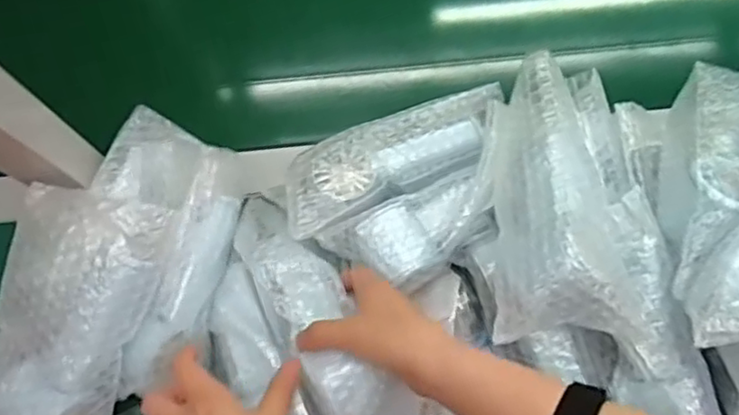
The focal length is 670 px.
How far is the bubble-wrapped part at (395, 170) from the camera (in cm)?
53.5
